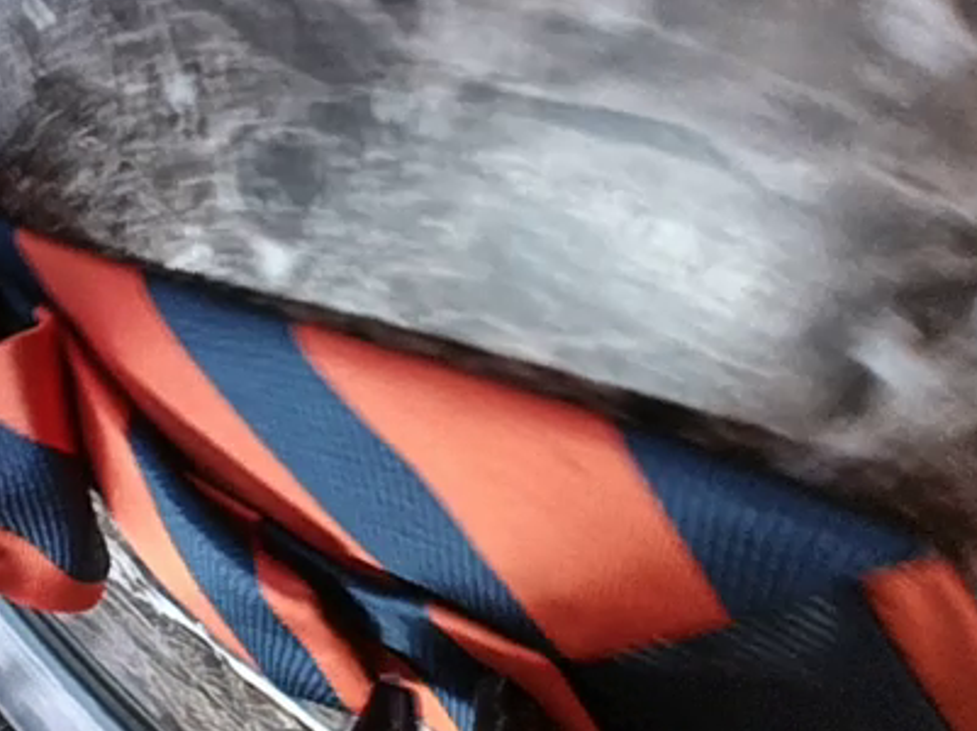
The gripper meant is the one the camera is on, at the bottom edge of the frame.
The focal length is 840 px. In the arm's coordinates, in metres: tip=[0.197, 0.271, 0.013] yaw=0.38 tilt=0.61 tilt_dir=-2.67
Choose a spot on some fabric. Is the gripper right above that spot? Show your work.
Fabric: at (778, 688)
Going straight down, the gripper lands at: (447, 712)
Error right in the picture ~ 0.035 m
Error up in the picture ~ 0.033 m
Picture right, in the arm's axes = (cos(yaw), sin(yaw)) = (cos(0.38), sin(0.38)) = (0.929, 0.371)
Picture up, in the arm's axes = (-sin(yaw), cos(yaw)) = (-0.371, 0.929)
Move = error right * picture right + error up * picture up = 0.035 * (0.929, 0.371) + 0.033 * (-0.371, 0.929) = (0.020, 0.044) m
Target = tip + move = (0.197, 0.271) + (0.020, 0.044) = (0.217, 0.315) m
Distance to move = sqrt(0.020**2 + 0.044**2) = 0.048 m
Lined up (within 0.02 m)? 0.048 >= 0.02, so no
